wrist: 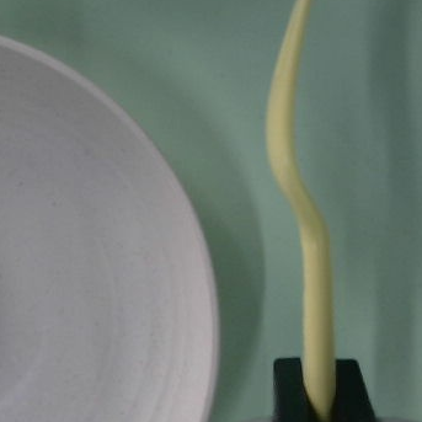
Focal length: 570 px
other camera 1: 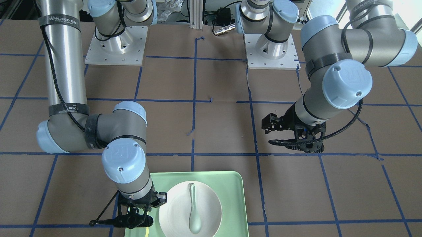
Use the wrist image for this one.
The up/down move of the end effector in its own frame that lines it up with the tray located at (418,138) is 71 mm up.
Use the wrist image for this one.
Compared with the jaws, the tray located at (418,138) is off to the right.
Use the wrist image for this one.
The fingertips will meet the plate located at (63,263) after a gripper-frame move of 86 mm left, 28 mm up and 41 mm forward.
